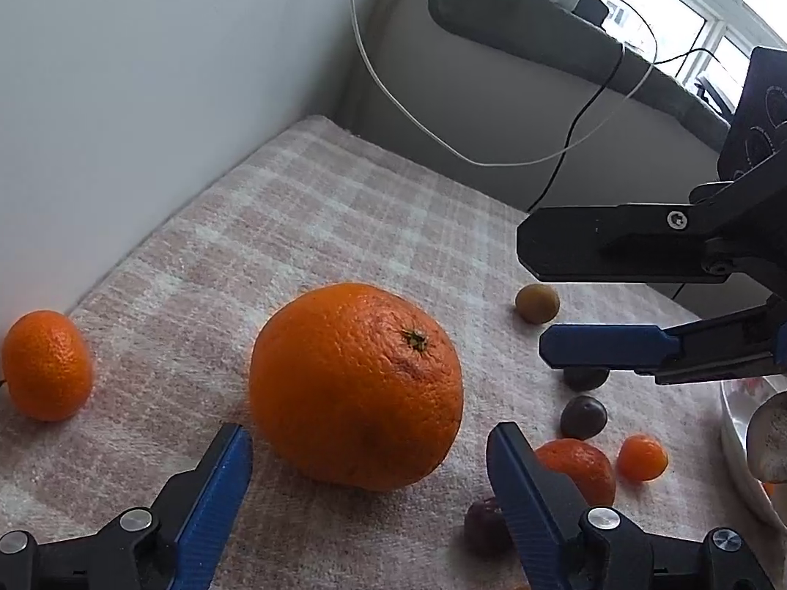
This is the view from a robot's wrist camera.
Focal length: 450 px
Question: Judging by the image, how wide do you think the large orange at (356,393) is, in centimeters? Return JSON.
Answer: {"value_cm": 6.8}

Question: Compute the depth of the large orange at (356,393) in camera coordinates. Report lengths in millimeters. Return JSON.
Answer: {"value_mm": 121}

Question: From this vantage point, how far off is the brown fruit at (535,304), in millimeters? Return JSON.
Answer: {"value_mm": 259}

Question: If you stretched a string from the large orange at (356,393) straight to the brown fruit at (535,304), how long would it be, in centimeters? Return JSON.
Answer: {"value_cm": 17.4}

